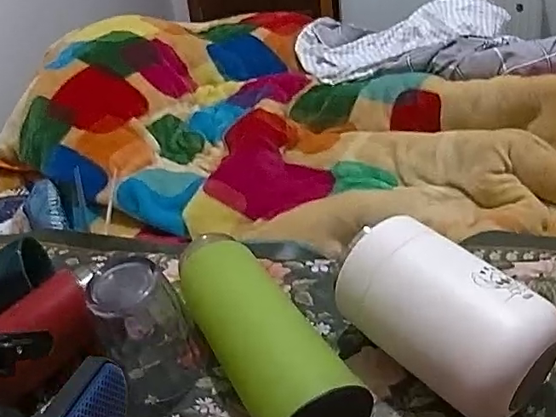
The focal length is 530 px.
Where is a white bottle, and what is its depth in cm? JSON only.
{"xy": [468, 329], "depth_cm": 27.8}
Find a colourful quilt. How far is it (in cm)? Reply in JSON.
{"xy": [203, 129], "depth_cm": 88.9}
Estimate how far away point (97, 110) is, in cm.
79.5
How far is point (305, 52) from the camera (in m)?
1.08
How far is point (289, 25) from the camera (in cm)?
115.2
